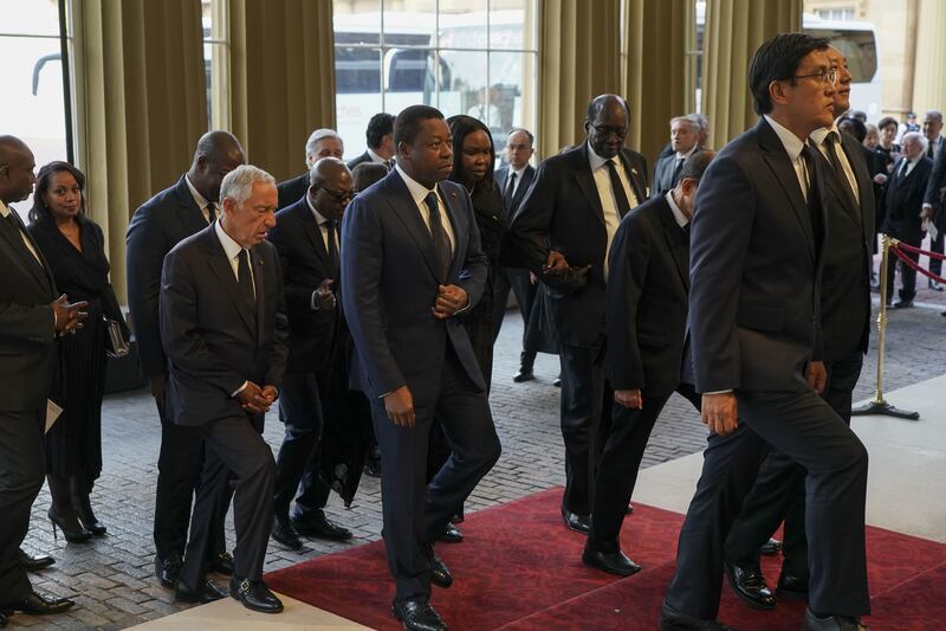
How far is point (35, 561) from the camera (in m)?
5.363
